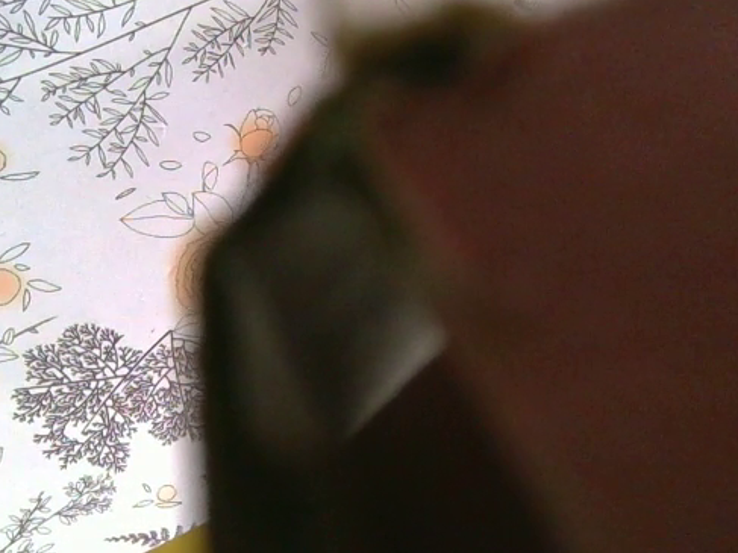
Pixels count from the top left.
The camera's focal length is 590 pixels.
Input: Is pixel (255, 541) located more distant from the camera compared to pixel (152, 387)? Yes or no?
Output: No.
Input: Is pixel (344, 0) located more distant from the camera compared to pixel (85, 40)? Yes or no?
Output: Yes.
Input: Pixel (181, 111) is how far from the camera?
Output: Roughly 212 mm.
